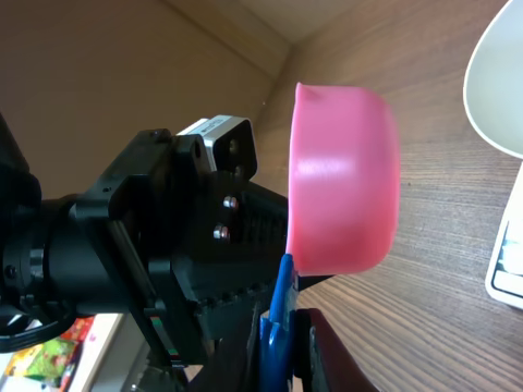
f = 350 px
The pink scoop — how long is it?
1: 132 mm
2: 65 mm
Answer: 2: 65 mm
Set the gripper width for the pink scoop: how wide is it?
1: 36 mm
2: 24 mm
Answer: 1: 36 mm
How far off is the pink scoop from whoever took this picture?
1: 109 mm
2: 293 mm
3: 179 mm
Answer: 1: 109 mm
